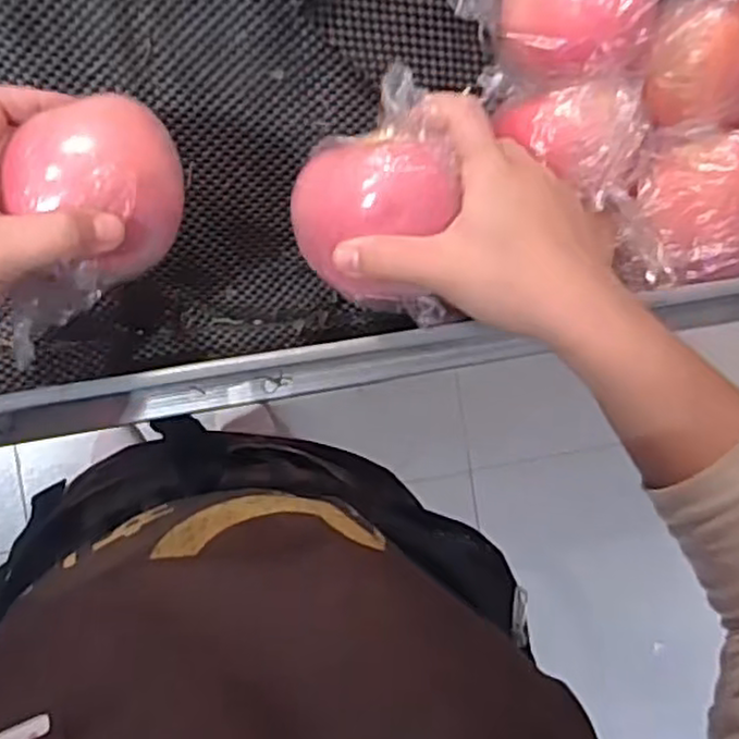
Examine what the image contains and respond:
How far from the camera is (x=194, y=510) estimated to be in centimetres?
39.9

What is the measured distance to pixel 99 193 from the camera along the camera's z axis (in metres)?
0.312

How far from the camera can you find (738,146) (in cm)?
43.8

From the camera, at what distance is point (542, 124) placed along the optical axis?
1.375ft

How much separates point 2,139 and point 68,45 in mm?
115

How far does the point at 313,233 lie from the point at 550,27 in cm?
15.9

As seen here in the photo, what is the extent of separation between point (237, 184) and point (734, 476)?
316 mm

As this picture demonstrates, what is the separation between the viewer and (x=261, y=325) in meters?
0.510

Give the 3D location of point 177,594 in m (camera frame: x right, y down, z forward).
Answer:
(-0.077, 0.089, 0.293)

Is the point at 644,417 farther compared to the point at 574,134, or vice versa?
the point at 574,134

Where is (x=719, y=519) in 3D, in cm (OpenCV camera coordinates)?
(15.1, 6.6, 34.5)

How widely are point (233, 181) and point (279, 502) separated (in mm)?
210

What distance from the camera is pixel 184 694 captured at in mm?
252

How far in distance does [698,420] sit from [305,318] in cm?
26.0

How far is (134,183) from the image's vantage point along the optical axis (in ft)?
1.051

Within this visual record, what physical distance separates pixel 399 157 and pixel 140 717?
26.5 centimetres

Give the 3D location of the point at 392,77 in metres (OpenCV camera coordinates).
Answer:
(0.009, -0.144, 0.378)

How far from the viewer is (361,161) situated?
377 mm

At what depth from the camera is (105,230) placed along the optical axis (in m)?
0.311
